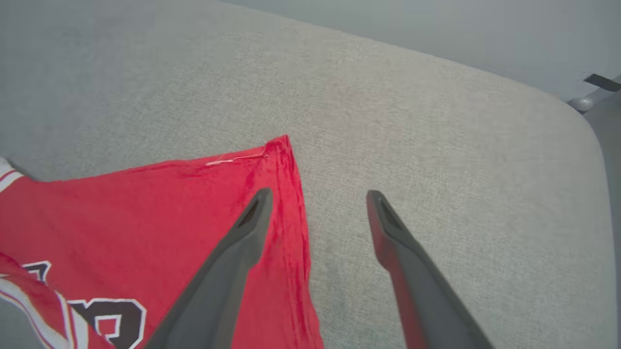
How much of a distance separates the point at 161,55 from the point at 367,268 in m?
0.35

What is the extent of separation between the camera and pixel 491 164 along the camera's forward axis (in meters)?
0.26

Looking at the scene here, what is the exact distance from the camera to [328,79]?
29.5cm

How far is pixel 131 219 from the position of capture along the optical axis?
0.746 feet

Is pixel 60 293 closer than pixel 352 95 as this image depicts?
Yes

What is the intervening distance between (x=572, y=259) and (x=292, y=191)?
29.6 centimetres

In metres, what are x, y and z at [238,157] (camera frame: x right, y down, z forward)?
(-0.073, -0.017, 0.249)

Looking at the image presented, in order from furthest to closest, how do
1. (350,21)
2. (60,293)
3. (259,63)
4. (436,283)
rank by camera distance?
(350,21) → (259,63) → (60,293) → (436,283)

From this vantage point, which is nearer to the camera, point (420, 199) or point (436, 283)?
point (436, 283)

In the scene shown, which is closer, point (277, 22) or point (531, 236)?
point (531, 236)

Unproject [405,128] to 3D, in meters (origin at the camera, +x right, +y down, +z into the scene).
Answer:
(0.110, -0.052, 0.272)

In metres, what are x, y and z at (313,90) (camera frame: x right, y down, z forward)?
(0.006, -0.100, 0.286)

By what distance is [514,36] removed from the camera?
400mm

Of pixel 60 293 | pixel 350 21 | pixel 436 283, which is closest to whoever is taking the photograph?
pixel 436 283

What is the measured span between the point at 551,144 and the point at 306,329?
350 millimetres

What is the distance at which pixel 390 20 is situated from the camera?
457 mm

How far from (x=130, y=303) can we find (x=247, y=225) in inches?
7.64

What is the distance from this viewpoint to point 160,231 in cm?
22.4

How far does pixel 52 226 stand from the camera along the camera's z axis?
220 mm

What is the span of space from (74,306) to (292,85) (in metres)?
0.30

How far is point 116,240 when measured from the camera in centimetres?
21.9

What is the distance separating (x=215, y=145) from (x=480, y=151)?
293 millimetres

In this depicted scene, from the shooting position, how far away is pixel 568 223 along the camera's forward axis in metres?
0.24
